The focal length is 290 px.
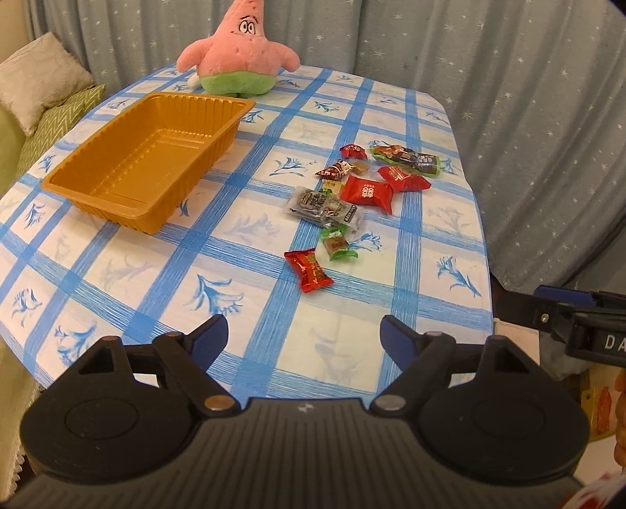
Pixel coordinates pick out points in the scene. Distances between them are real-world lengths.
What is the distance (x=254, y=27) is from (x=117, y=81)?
890 millimetres

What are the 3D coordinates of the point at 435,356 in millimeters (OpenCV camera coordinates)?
(39, 33, 77)

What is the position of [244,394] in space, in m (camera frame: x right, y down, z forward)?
(-0.049, 0.117, 0.210)

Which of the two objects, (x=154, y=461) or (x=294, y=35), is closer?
(x=154, y=461)

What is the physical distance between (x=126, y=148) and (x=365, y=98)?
49.8 cm

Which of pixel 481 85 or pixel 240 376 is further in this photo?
pixel 481 85

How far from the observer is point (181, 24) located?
0.682 m

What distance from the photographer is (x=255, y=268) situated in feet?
0.943

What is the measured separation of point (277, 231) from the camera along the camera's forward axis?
1.051 ft

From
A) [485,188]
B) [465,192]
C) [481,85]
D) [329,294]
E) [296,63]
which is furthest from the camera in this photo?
[485,188]

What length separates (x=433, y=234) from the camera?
0.337 meters

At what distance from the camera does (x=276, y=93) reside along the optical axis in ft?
1.820

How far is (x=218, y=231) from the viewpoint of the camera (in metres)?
0.314

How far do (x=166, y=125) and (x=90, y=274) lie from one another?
0.301 metres

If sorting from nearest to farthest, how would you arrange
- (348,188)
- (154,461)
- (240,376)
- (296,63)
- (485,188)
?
(154,461)
(240,376)
(348,188)
(296,63)
(485,188)

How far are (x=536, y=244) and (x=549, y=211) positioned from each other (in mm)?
163

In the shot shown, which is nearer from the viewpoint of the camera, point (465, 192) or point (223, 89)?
point (465, 192)

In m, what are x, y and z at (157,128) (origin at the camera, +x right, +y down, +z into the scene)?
(-0.259, -0.211, 0.435)

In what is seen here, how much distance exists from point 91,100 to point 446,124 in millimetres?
1186

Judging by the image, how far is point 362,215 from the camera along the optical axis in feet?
1.092

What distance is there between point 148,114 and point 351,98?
0.414 m

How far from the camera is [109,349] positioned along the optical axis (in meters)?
0.076

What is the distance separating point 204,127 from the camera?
0.426 meters
